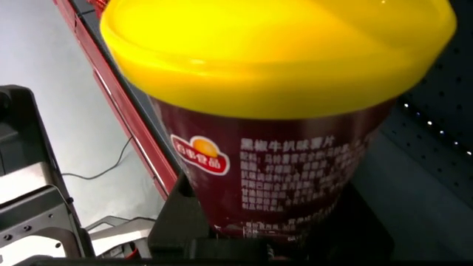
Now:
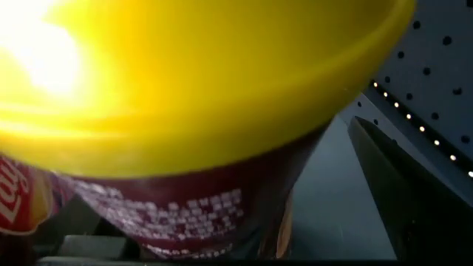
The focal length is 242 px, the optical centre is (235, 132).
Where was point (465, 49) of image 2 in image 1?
out of view
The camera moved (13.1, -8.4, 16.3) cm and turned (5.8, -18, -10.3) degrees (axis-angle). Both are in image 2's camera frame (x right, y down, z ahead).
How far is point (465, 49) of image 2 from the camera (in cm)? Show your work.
In image 1: out of view, so can't triangulate
Depth by eye ~ 15.3 cm
